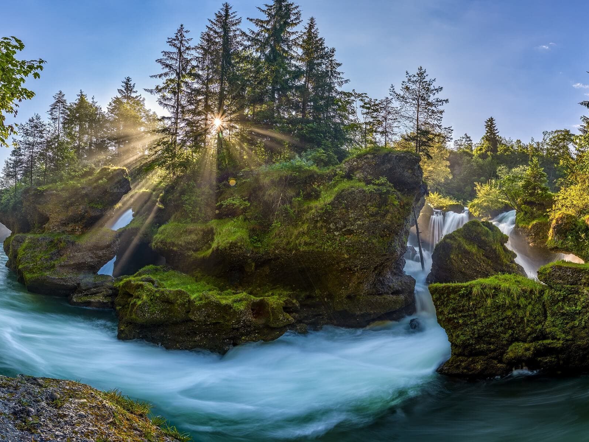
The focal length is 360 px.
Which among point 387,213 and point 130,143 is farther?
point 130,143

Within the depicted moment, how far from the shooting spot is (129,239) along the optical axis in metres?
19.5

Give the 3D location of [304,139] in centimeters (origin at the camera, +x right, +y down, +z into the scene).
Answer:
(48, -497, 2178)

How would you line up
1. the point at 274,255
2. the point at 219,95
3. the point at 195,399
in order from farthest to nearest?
the point at 219,95 → the point at 274,255 → the point at 195,399

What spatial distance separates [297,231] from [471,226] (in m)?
8.81

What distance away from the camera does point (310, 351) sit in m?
12.1

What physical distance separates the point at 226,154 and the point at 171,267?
6962 millimetres

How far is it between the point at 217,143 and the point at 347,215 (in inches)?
385

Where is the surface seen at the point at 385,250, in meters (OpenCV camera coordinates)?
(3.42, 1.12, 14.21)

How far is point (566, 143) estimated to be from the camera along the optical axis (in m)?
39.0

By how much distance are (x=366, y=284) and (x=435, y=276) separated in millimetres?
5368

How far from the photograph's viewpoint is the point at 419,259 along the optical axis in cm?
2381

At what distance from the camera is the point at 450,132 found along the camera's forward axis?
1385 inches

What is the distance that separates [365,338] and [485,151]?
4917 centimetres

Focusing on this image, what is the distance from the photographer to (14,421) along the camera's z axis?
292 centimetres

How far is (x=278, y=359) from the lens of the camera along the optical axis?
11.2m

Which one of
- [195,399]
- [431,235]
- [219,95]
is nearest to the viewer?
[195,399]

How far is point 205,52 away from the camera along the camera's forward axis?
2153cm

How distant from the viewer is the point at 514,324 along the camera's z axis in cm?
959

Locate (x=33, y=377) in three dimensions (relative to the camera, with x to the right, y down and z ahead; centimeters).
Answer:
(-304, 182, 382)

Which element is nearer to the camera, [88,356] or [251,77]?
[88,356]

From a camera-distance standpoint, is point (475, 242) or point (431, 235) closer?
point (475, 242)

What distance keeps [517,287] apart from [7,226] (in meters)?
36.4
